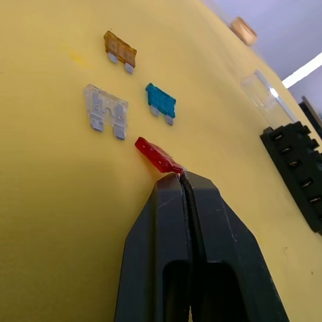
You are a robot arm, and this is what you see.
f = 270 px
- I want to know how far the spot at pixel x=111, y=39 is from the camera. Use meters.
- Approx. 0.153 m.
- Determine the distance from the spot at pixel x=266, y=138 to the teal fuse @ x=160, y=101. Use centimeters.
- Approx. 16.8 cm.
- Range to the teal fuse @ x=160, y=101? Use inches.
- Approx. 6.1 in.
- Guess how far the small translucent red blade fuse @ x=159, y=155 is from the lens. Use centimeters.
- Approx. 11.3 cm.
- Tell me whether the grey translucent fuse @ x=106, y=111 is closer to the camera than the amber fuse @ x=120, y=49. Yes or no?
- Yes.
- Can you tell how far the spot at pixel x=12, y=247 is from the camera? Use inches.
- Approx. 2.6 in.
